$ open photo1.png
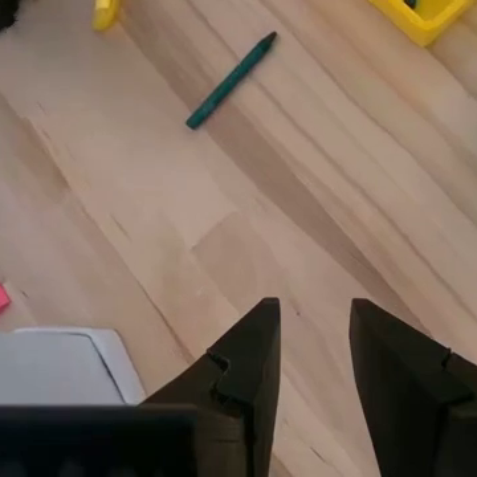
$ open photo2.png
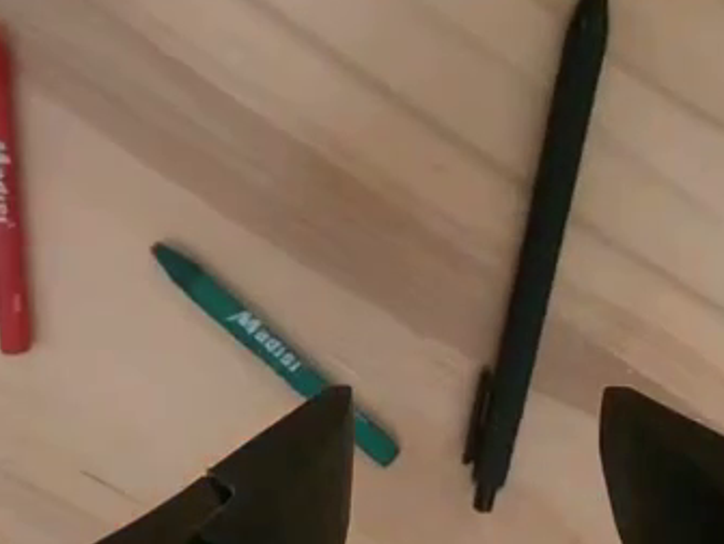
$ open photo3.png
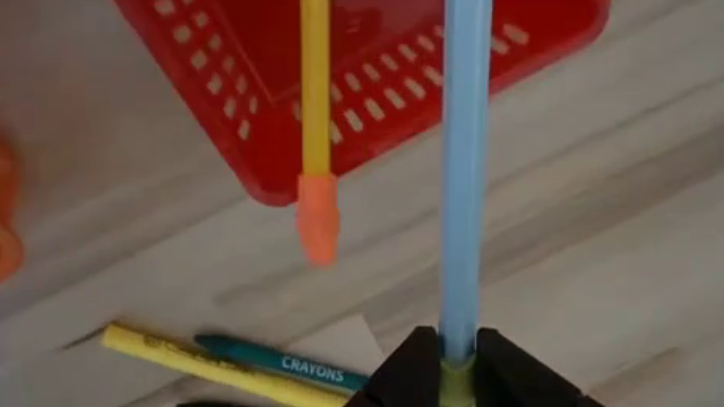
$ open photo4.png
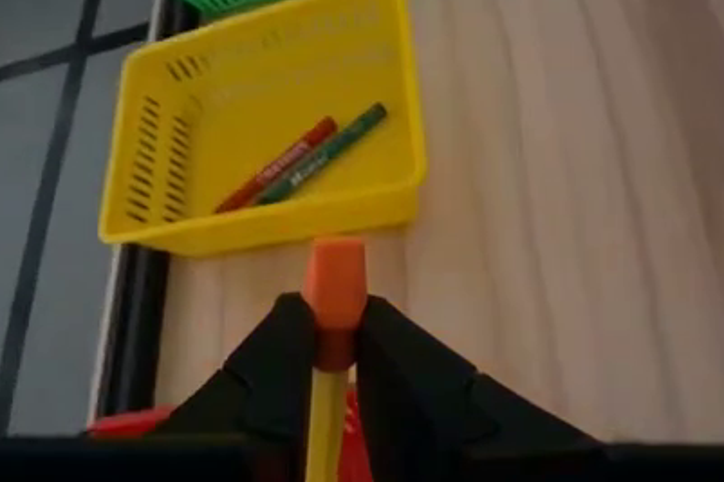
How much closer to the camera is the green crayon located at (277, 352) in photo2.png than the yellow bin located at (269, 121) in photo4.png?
5.2 inches.
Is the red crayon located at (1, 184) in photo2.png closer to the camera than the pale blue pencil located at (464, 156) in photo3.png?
No.
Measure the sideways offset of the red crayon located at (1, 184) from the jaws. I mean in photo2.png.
Left by 4.8 inches.
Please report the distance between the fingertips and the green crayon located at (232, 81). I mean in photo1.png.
9.3 inches.
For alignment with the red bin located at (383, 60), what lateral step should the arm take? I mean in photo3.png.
Left by 0.8 inches.
